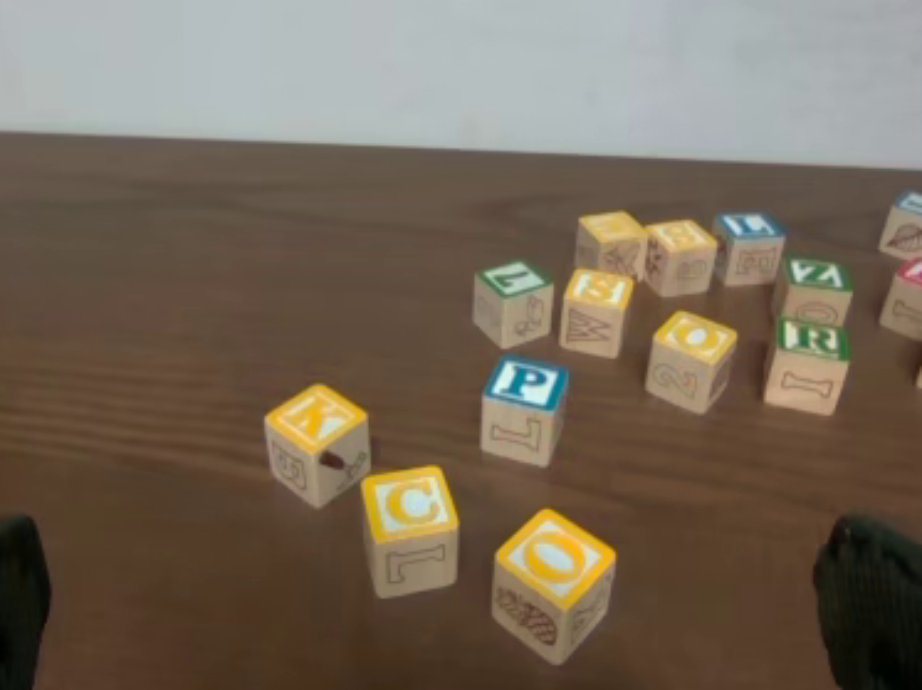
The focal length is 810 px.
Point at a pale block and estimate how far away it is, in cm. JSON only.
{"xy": [411, 515], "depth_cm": 27.4}
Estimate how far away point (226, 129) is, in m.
0.645
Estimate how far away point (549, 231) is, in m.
0.511
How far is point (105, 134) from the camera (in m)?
0.656
